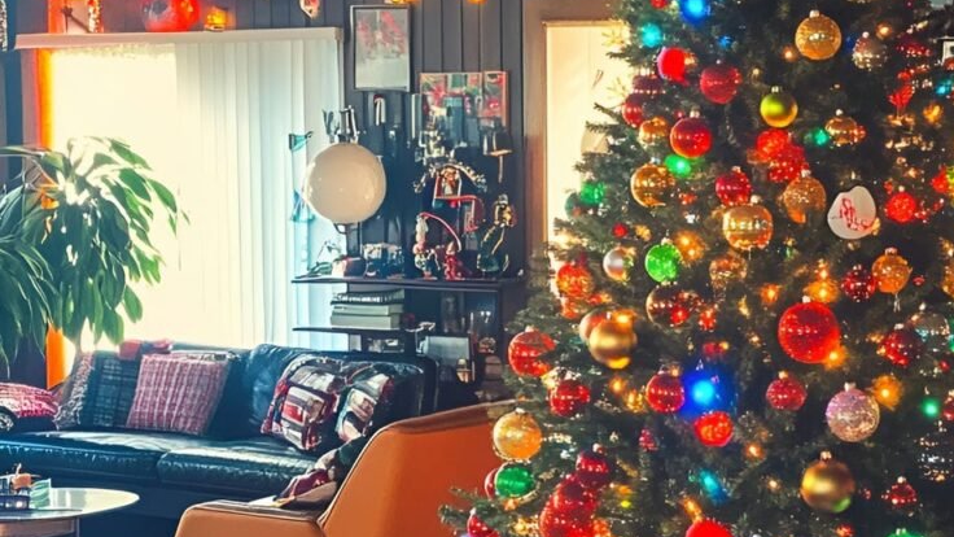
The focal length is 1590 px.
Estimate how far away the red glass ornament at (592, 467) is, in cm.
331.6
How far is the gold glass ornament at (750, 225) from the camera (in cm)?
314.1
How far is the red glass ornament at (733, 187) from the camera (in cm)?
319.5
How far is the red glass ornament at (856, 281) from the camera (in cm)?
321.1
